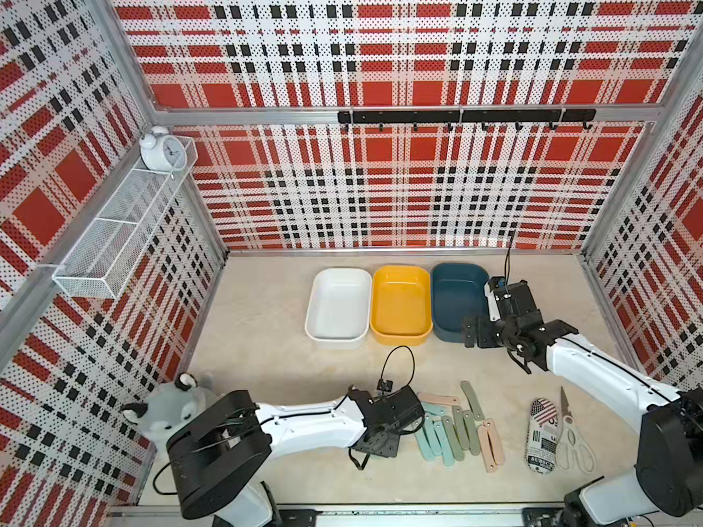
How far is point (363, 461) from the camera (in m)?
0.724
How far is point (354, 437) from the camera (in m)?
0.583
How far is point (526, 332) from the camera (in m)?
0.653
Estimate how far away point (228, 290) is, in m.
1.160
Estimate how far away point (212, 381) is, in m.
0.930
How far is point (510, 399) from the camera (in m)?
0.926
